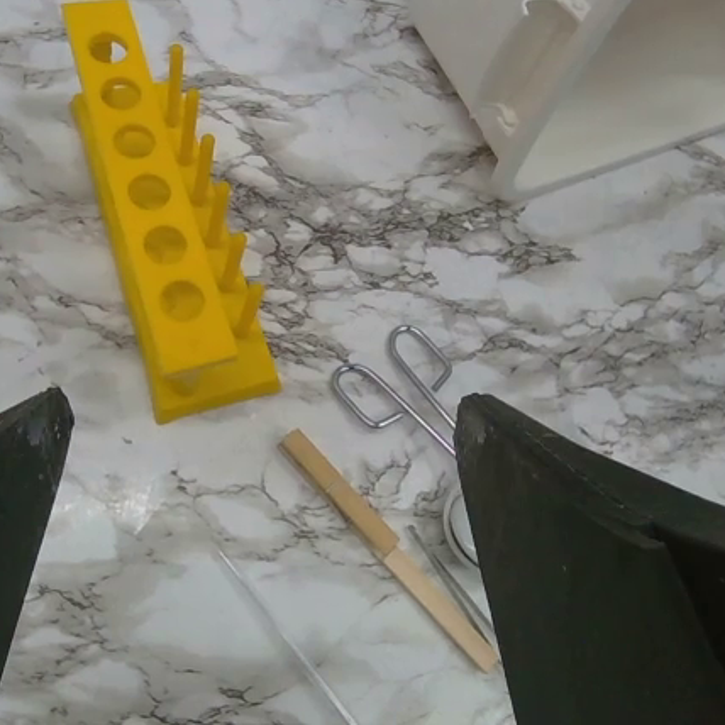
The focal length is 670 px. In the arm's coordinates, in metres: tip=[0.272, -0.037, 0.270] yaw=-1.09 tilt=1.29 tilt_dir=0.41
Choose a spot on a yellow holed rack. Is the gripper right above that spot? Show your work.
Yellow holed rack: at (192, 300)
Going straight down, the gripper lands at: (188, 531)
Offset right in the image ≈ -0.009 m
Offset up in the image ≈ 0.103 m
Image right, in the arm's axes = (cos(yaw), sin(yaw)) = (cos(-1.09), sin(-1.09)) = (0.462, -0.887)
Image up, in the arm's axes = (-sin(yaw), cos(yaw)) = (0.887, 0.462)
Move = offset right * image right + offset up * image up = -0.009 * (0.462, -0.887) + 0.103 * (0.887, 0.462) = (0.087, 0.056) m
Target = tip + move = (0.272, -0.037) + (0.087, 0.056) = (0.359, 0.019) m
Distance to move = sqrt(0.087^2 + 0.056^2) = 0.103 m
Lined up (within 0.02 m)? 0.103 >= 0.02, so no
